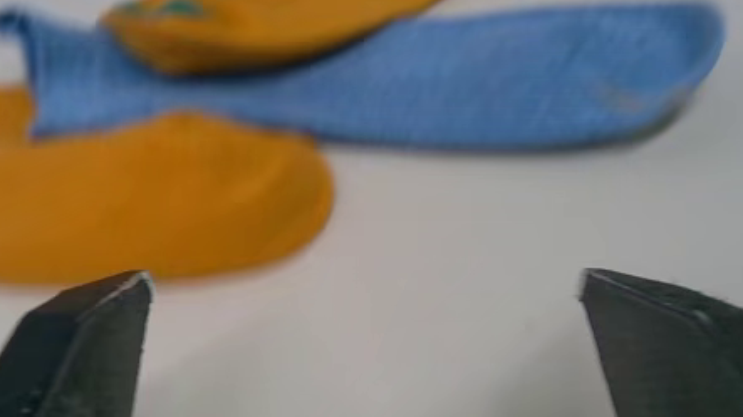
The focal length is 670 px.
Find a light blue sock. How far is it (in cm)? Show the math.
Location: (557, 77)
Opposite edges: (31, 83), (707, 74)
Span in the image = sqrt((707 - 31)^2 + (83 - 74)^2) = 676 px
Real span ≈ 18.9 cm
Depth = focal length * real span / span in the image = 670 * 18.9 / 676 = 18.7 cm
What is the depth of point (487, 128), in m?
0.178
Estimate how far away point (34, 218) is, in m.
0.150
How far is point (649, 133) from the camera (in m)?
0.177
